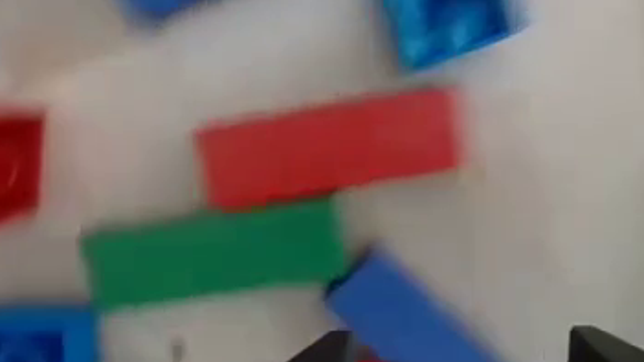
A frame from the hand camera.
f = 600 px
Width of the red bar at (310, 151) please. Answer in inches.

1.0 inches.

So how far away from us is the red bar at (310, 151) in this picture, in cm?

17.0 centimeters.

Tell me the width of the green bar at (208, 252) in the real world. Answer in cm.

2.3 centimeters.

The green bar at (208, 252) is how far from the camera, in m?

0.175 meters.

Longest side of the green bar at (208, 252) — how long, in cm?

7.5 centimeters.

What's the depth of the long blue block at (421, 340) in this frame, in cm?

18.9 centimeters.

